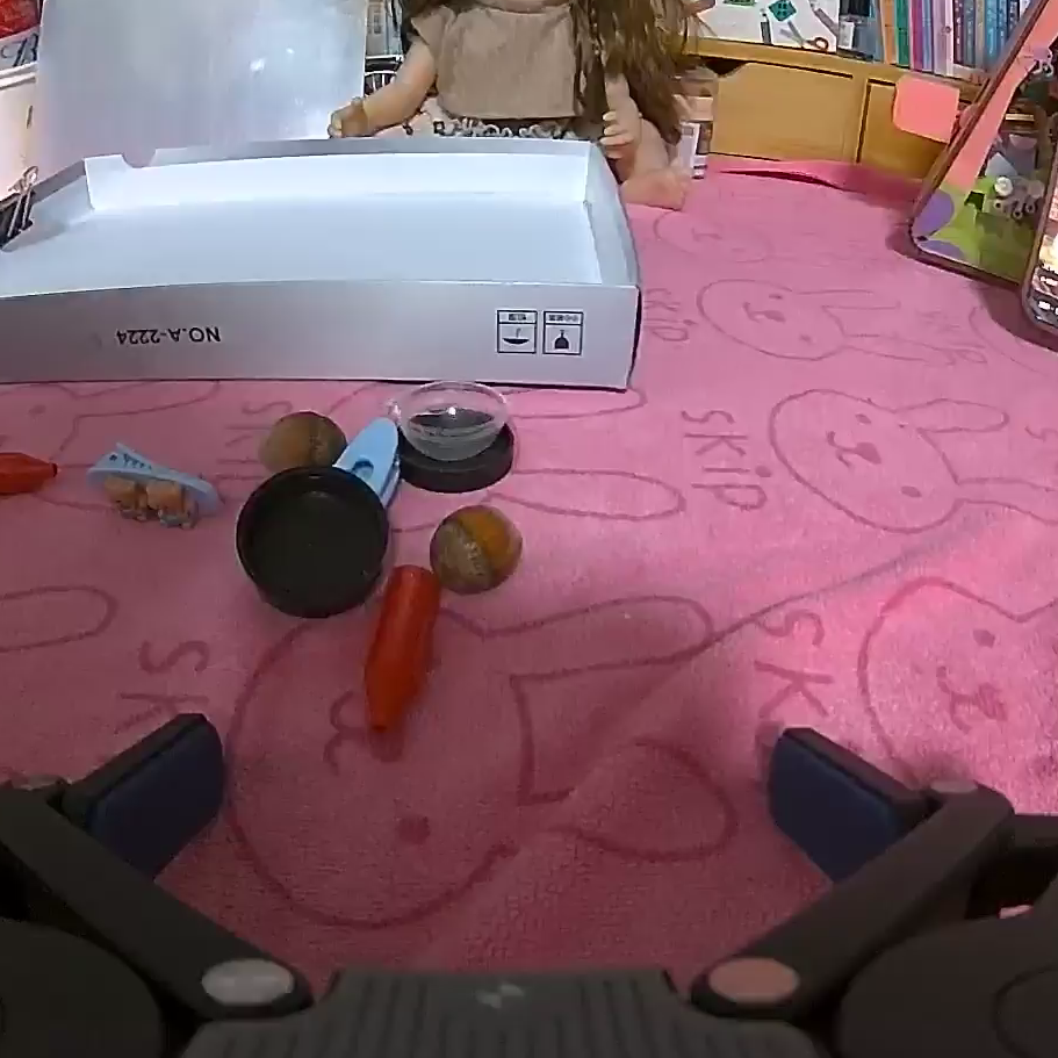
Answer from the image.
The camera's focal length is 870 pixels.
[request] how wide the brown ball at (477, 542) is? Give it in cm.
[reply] about 2.1 cm
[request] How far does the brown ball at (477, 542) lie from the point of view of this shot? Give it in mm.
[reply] about 193 mm
